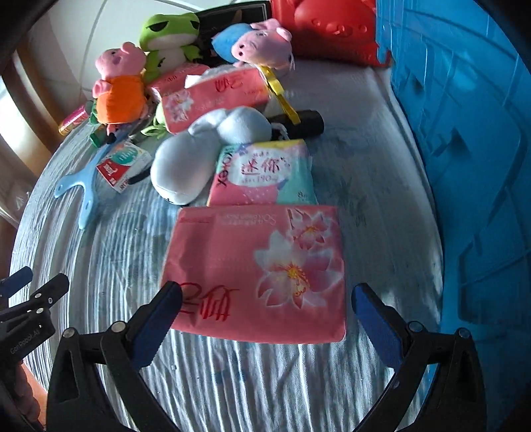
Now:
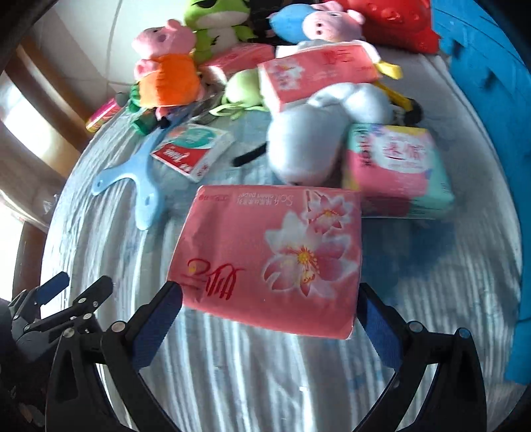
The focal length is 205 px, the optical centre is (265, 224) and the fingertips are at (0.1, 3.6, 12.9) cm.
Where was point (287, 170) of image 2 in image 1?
[159, 190]
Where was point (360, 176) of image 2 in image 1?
[212, 193]
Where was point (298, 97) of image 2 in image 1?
[184, 126]
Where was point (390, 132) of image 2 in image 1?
[255, 150]
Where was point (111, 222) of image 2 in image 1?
[63, 222]
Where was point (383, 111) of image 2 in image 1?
[250, 131]
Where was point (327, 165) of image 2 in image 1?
[195, 185]
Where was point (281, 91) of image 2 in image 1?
[172, 123]
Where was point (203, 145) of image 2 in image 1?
[128, 162]
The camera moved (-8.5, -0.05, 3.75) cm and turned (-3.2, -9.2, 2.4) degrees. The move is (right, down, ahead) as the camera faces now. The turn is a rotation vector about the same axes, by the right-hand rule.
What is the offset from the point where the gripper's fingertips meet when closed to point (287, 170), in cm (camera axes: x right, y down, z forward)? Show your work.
Same point in image 1: (159, 190)
Lens distortion: too large to triangulate
Depth by eye ≈ 14.4 cm
Right of the camera = (x − centre x) × depth ÷ focal length = (287 − 265) × 14.4 ÷ 205 = 1.5 cm
Down from the camera = (y − centre y) × depth ÷ focal length = (170 − 224) × 14.4 ÷ 205 = -3.8 cm
From the fingertips = (right, down, depth) − fingertips = (1.5, -3.8, 14.4) − (0.1, 3.6, 12.9) = (1.4, -7.4, 1.5) cm
Would the fingertips close on that exact spot? no
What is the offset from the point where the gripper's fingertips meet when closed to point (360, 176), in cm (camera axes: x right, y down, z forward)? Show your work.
Same point in image 1: (212, 193)
Lens distortion: too large to triangulate
Depth by eye ≈ 12.5 cm
Right of the camera ≈ 6.4 cm
Down from the camera ≈ -3.2 cm
From the fingertips = (right, down, depth) − fingertips = (6.4, -3.2, 12.5) − (0.1, 3.6, 12.9) = (6.3, -6.8, -0.4) cm
Would the fingertips close on that exact spot? no
